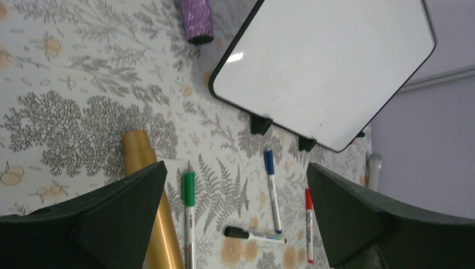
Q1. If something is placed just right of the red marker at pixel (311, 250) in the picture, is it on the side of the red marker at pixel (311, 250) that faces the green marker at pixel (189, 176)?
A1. no

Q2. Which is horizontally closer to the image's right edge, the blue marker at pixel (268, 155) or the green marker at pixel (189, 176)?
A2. the blue marker

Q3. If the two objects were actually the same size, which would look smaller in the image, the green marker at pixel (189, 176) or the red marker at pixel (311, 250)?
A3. the red marker

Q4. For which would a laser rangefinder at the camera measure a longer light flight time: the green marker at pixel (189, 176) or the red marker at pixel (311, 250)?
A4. the red marker

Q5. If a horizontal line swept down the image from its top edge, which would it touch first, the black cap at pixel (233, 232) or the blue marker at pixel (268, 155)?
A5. the blue marker

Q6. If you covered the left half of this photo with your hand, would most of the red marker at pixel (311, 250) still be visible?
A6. yes

